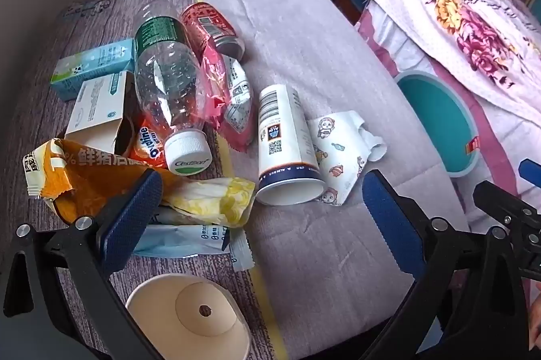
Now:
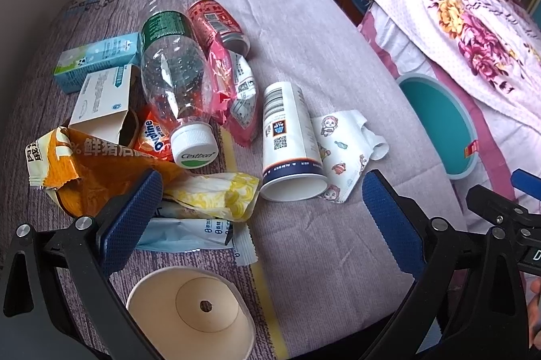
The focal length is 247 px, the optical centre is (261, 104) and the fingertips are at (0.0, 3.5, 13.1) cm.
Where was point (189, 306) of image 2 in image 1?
[188, 311]
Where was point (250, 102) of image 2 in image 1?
[245, 106]
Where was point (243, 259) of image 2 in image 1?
[241, 265]
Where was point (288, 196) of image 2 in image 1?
[285, 200]
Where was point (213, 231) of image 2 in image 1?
[209, 237]
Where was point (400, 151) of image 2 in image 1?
[400, 151]
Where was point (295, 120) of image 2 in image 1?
[290, 124]
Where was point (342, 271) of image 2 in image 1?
[342, 274]
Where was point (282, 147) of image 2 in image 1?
[277, 152]
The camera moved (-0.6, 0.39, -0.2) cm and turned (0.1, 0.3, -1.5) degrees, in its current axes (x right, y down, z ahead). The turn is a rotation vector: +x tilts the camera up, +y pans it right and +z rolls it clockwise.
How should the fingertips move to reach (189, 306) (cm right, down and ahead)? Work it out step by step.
Match in image 1: (188, 311)
Lens distortion: too large to triangulate
Estimated depth: about 14.8 cm
Right of the camera: about -6.0 cm
Down from the camera: about 16.9 cm
Offset = (right, down, depth) - fingertips = (-6.0, 16.9, 14.8) - (0.0, 3.5, 13.1) = (-6.0, 13.4, 1.7) cm
Would closing now pinch that exact spot? no
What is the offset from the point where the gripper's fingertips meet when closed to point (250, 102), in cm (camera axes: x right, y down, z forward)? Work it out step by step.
Match in image 1: (245, 106)
Lens distortion: small
Corrected for the turn = (245, 106) rotated by (-0.1, -0.3, 1.5) degrees = (244, 106)
Disparity in x = 244 - 250 = -6 px, too small to triangulate
Estimated depth: about 22.5 cm
Right of the camera = (x - centre x) * depth / focal length = (250 - 261) * 22.5 / 247 = -1.0 cm
Down from the camera = (y - centre y) * depth / focal length = (102 - 104) * 22.5 / 247 = -0.2 cm
Offset = (right, down, depth) - fingertips = (-1.0, -0.2, 22.5) - (0.0, 3.5, 13.1) = (-1.0, -3.7, 9.4) cm
Would closing now pinch that exact spot? no
